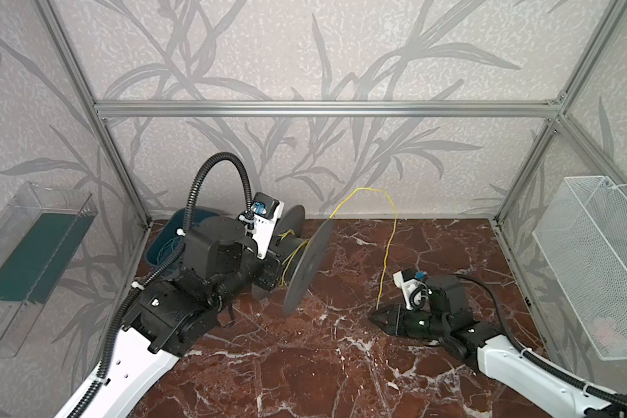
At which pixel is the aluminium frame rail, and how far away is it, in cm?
(105, 111), 95.9 cm
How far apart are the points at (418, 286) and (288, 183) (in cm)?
56.7
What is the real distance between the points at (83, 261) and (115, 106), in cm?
40.5
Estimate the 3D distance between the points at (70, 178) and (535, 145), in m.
1.23
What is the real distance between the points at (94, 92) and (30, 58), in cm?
16.7
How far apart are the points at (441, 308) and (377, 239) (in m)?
0.52
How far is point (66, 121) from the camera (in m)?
0.89
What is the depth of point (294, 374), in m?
0.91
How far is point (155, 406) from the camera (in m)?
0.85
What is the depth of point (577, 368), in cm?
95.2
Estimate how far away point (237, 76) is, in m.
0.93
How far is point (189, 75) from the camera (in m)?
0.92
